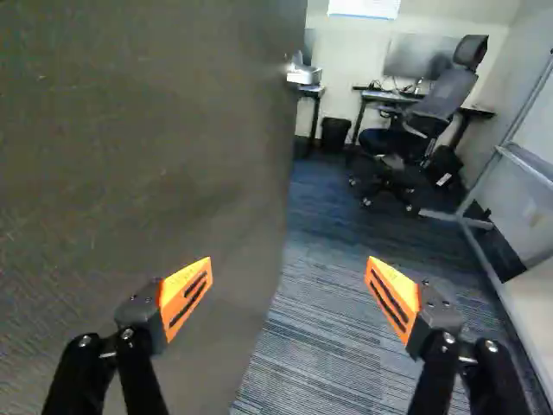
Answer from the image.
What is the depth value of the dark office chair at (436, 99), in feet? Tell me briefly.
The dark office chair at (436, 99) has a depth from the camera of 5.2ft.
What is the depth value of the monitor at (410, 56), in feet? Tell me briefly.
In this image, the depth of the monitor at (410, 56) is roughly 6.9ft.
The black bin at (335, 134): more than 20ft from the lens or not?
no
